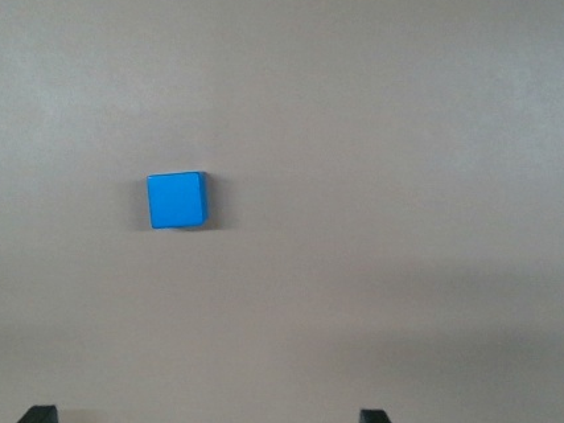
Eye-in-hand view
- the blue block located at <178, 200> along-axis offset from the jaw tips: 323mm
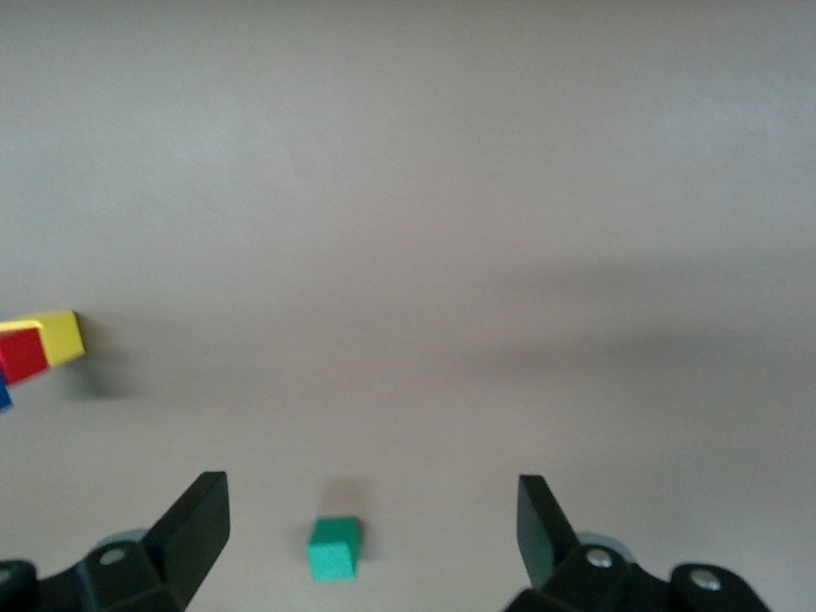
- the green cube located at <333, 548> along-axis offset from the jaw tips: 361mm
